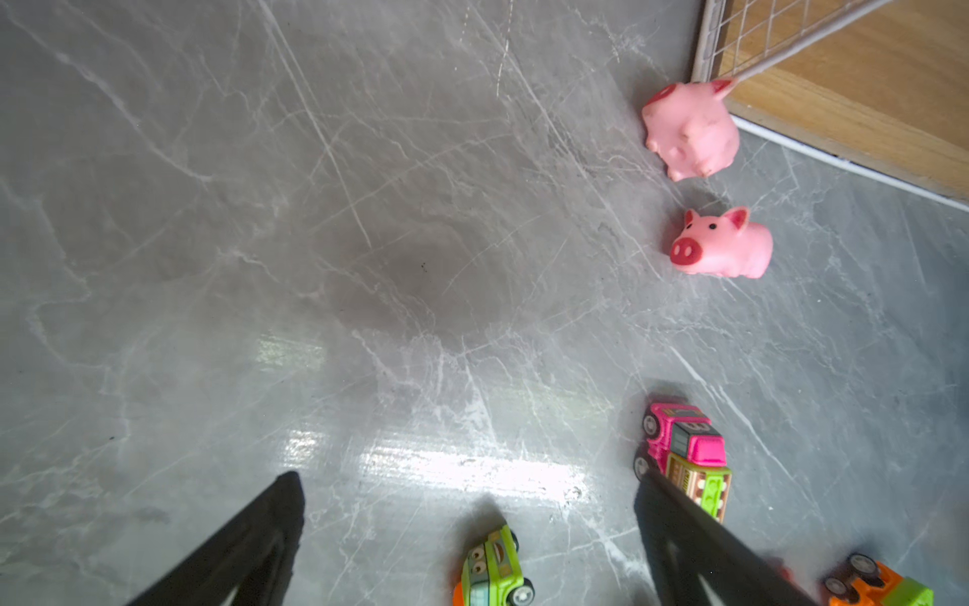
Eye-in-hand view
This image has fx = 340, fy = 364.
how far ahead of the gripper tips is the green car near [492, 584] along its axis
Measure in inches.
0.7
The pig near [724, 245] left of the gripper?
No
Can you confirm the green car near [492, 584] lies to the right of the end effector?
Yes
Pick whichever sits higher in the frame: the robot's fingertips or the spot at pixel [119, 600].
The robot's fingertips
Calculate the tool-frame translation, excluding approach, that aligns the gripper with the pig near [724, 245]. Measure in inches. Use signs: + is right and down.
(4.6, -1.5)
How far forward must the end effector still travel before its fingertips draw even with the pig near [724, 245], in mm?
86
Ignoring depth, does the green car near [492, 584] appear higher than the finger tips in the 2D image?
No
